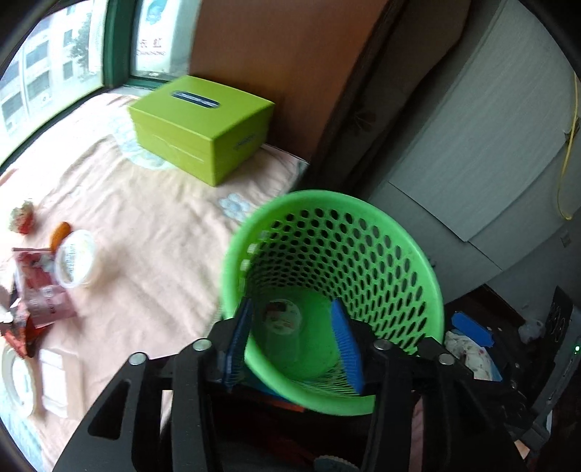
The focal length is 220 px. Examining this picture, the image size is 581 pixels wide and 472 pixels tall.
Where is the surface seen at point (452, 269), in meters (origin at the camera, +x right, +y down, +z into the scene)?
(0.646, 0.088, 0.714)

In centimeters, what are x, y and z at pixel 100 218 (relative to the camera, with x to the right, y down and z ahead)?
(-26.2, -3.9, 22.4)

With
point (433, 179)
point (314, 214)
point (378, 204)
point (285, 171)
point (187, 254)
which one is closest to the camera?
point (187, 254)

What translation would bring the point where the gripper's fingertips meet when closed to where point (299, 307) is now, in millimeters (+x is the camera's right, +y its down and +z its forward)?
(19, 86, 308)

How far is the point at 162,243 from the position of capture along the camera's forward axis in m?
0.24

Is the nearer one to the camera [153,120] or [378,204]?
[153,120]

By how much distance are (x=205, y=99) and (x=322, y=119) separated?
189mm

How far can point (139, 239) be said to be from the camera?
0.23 meters

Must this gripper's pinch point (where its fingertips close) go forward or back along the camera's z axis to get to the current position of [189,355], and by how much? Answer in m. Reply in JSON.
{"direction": "back", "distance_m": 0.062}

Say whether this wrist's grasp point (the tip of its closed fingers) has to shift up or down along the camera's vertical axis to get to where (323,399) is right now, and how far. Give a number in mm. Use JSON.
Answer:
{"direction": "down", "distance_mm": 91}

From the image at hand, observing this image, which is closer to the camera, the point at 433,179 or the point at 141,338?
the point at 141,338

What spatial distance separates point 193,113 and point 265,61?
0.490ft

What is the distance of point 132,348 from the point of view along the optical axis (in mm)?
168

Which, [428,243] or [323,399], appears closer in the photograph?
[323,399]

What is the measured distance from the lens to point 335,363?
1.252 ft

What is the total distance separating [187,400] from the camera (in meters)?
0.05

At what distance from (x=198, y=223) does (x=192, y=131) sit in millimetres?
118

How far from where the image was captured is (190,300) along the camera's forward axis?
214 mm

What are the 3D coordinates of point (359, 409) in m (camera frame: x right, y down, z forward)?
(0.061, 0.141, 0.151)

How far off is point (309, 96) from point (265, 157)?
0.420 feet

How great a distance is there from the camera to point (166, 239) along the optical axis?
0.24 metres

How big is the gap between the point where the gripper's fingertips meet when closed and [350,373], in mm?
61

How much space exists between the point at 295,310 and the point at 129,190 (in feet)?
1.20

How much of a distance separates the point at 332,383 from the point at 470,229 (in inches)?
25.48

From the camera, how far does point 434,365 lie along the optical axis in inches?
2.55

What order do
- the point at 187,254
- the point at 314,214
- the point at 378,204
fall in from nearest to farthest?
the point at 187,254, the point at 314,214, the point at 378,204

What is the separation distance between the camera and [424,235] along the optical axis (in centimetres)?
66.8
